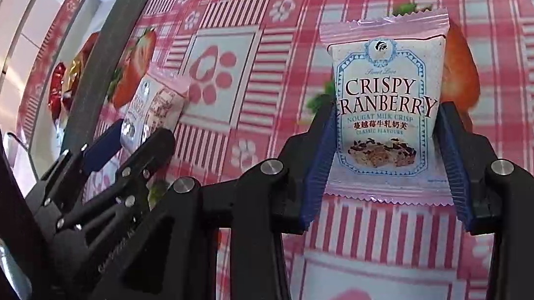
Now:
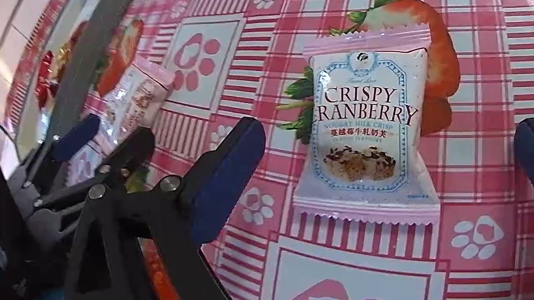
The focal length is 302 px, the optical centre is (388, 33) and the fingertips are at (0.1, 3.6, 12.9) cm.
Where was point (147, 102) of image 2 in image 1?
[165, 112]
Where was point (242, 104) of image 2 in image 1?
[262, 119]
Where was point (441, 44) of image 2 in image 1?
[460, 56]
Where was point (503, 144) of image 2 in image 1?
[523, 154]
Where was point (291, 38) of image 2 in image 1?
[310, 51]
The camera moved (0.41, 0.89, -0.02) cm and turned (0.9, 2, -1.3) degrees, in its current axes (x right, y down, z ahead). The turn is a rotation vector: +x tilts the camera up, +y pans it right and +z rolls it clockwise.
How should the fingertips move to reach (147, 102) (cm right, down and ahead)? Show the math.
Same point in image 1: (165, 112)
Lens distortion: too large to triangulate
Depth by eye ≈ 14.6 cm
Right of the camera ≈ -15.7 cm
Down from the camera ≈ 4.5 cm
Offset = (right, down, depth) - fingertips = (-15.7, 4.5, 14.6) - (0.1, 3.6, 12.9) = (-15.8, 0.9, 1.7) cm
Between the fingers? no
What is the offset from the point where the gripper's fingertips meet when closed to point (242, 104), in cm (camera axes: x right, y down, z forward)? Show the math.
Same point in image 1: (262, 119)
Lens distortion: noticeable, but triangulation still works here
Corrected for the turn = (262, 119) rotated by (-0.9, -2, 1.3) degrees = (247, 122)
Parallax in y = 122 - 104 = 18 px
Pixels from centre = 122 - 33 = 89 px
Depth = (focal length · move down - pixels from centre · move ahead) / parallax = (302 · 0.89 - 89 · (-0.02)) / 18 = (268.78 - (-1.78)) / 18 = 270.56 / 18 = 15.0 cm
Right of the camera ≈ -8.1 cm
Down from the camera ≈ 4.0 cm
Offset = (right, down, depth) - fingertips = (-8.1, 4.0, 15.0) - (0.1, 3.6, 12.9) = (-8.2, 0.4, 2.1) cm
Between the fingers? no
